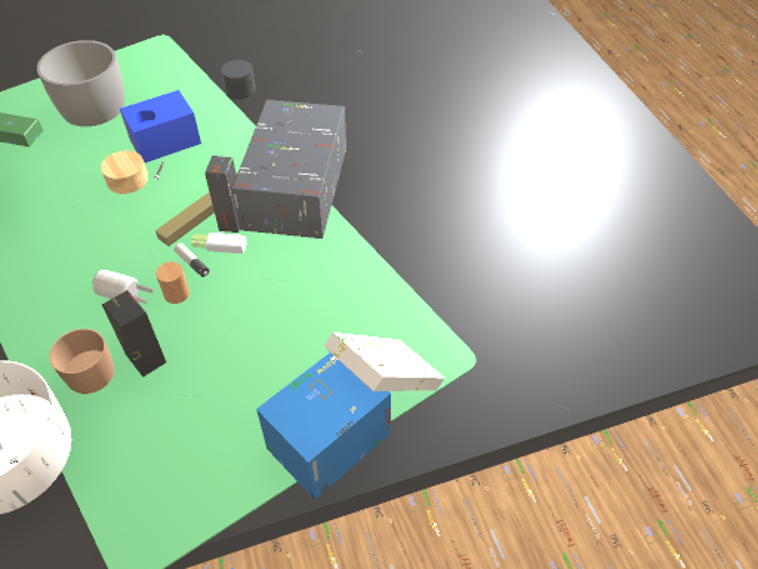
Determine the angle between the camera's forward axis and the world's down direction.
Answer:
39 deg.
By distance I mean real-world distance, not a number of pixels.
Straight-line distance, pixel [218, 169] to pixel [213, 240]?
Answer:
73mm.
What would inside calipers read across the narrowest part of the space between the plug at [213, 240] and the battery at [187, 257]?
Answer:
6mm.
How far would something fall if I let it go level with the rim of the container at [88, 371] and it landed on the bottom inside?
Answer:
29mm.
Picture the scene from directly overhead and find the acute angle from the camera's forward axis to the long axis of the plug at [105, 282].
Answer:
71 deg.
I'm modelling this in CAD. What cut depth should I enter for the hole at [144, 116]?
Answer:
13mm.
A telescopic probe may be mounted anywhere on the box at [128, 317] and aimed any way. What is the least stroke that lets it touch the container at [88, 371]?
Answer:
10mm.
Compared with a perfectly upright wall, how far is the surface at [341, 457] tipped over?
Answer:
0 deg.
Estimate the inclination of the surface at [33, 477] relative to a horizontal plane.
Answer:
87 deg.
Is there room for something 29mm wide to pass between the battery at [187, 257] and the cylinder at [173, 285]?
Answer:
No.
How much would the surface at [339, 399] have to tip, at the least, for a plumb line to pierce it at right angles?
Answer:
0 deg.
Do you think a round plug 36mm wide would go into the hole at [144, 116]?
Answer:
No.
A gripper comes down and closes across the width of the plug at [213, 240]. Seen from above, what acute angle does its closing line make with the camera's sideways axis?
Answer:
83 deg.
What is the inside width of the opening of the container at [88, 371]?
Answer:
42mm.
